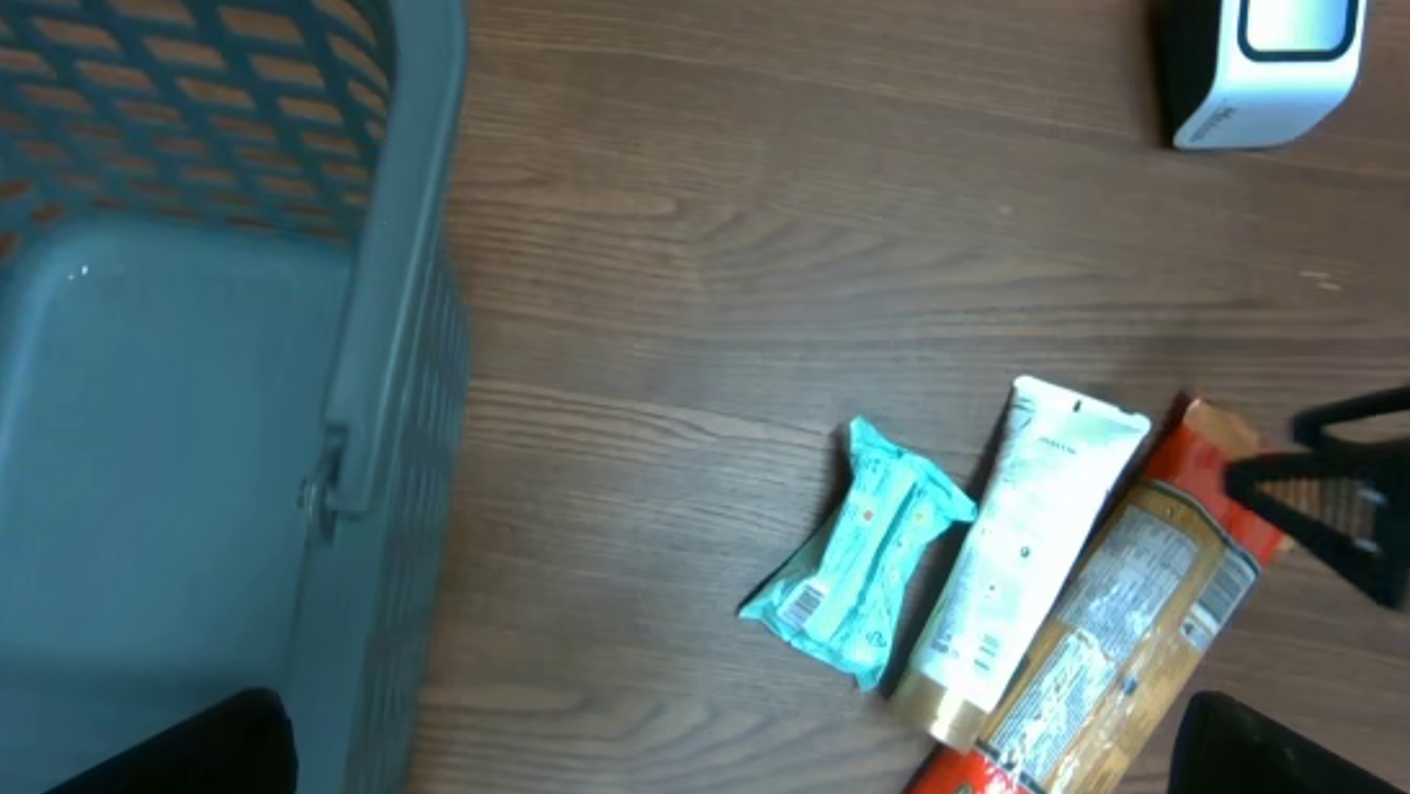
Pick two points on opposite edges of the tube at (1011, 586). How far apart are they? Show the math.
Actual size ≈ 20.6 cm
Edge pixels: (950, 746), (1084, 398)
Apparent size = √((1084 - 950)² + (746 - 398)²) = 373 px
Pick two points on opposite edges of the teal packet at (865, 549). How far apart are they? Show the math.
Actual size ≈ 12.2 cm
Edge pixels: (804, 653), (920, 458)
Apparent size = √((920 - 804)² + (653 - 458)²) = 227 px
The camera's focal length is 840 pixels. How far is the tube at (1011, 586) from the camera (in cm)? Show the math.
Distance from the camera = focal length · actual size / apparent size = 840 · 20.6 / 373 = 46.4 cm
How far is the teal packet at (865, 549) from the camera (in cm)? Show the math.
Distance from the camera = focal length · actual size / apparent size = 840 · 12.2 / 227 = 45.1 cm
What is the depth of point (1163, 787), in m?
0.09
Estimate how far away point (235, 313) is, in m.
0.45
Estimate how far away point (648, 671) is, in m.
0.46
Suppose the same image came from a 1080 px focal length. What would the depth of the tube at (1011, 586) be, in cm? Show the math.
Distance from the camera = focal length · actual size / apparent size = 1080 · 20.6 / 373 = 59.6 cm
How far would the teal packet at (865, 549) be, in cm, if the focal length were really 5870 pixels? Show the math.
Distance from the camera = focal length · actual size / apparent size = 5870 · 12.2 / 227 = 315.5 cm
